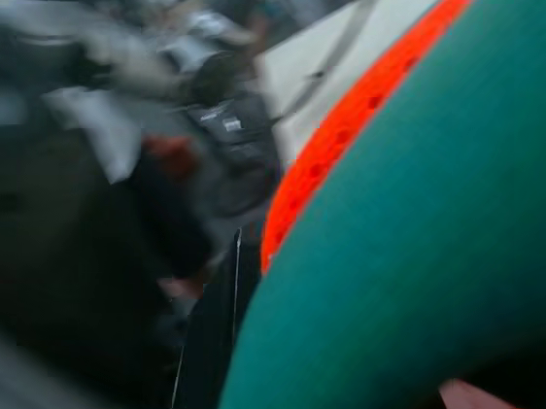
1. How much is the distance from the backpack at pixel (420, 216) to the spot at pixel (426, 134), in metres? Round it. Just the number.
0.01
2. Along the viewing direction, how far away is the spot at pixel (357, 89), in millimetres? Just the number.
68
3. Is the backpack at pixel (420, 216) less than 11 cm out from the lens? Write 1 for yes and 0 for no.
1
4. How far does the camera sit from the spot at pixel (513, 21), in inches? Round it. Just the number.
2
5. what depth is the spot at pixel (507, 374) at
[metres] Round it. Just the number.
0.06
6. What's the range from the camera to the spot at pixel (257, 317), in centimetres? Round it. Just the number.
6
